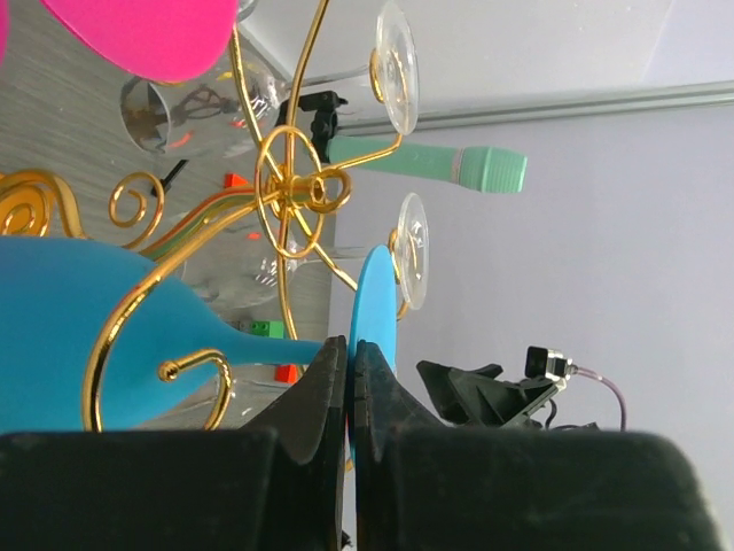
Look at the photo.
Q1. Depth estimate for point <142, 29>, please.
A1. approx. 4.3 in

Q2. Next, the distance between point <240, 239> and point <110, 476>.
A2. approx. 12.8 in

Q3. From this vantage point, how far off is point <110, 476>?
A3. approx. 1.2 in

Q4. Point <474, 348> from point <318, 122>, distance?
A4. approx. 23.0 in

